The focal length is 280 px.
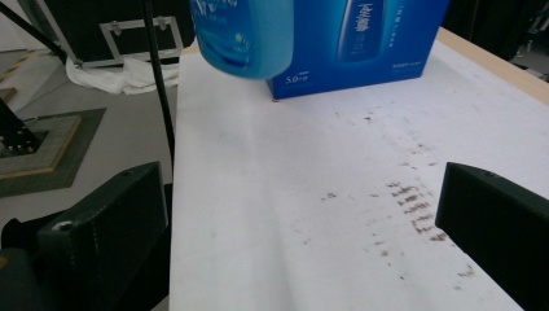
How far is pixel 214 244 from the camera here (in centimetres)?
26.0

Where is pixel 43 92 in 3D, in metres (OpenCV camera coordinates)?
(-1.493, -0.404, 1.807)

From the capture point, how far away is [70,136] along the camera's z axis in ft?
4.669

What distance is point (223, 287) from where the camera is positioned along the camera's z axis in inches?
9.12

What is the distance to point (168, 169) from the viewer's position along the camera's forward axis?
1.233 m

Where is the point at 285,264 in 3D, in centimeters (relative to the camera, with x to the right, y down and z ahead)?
(1.0, 9.5, 24.2)

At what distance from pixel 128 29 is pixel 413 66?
5.774 feet

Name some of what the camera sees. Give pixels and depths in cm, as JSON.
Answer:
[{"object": "blue carton", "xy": [369, 39], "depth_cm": 38.8}]

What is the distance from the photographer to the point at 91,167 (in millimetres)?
1267

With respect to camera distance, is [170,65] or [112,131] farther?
[170,65]

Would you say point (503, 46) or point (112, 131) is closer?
point (112, 131)

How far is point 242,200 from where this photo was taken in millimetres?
295

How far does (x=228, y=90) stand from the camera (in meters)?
0.453

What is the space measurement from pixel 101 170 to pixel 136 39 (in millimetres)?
912

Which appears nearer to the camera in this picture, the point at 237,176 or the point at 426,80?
the point at 237,176

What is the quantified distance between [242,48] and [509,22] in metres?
2.168

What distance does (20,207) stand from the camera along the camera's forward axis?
1124mm

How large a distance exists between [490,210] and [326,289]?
0.582 ft
